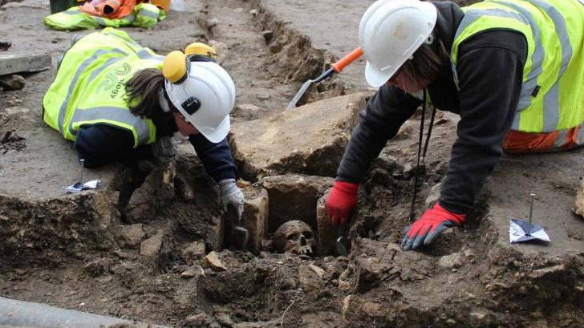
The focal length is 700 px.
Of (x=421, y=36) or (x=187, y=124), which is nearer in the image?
(x=421, y=36)

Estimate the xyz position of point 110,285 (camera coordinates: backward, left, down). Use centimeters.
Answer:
(-301, 78, 52)

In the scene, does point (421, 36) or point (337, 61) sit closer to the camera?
point (421, 36)

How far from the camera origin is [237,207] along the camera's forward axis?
12.3 feet

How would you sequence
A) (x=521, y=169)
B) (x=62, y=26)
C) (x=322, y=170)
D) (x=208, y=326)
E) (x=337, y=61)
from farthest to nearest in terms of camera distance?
(x=62, y=26) → (x=337, y=61) → (x=322, y=170) → (x=521, y=169) → (x=208, y=326)

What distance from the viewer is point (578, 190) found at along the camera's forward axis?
117 inches

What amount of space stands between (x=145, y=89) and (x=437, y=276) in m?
1.60

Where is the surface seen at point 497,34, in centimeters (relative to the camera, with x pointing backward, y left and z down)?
(-279, -81, -51)

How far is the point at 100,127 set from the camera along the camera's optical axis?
132 inches

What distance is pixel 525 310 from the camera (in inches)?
104

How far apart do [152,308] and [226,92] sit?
42.6 inches

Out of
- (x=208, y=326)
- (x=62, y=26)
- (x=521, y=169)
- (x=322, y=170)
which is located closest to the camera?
(x=208, y=326)

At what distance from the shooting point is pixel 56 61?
534cm

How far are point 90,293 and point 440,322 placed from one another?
56.9 inches

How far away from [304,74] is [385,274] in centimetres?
313

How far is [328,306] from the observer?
9.70 feet

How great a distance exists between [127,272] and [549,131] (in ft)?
6.61

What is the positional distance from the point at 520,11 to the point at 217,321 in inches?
71.8

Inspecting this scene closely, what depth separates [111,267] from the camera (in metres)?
3.10

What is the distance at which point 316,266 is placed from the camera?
10.6 ft

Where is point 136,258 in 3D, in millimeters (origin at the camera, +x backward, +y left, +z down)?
(-3188, 704, 429)

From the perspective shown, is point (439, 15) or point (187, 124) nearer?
point (439, 15)

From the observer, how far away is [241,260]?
352cm
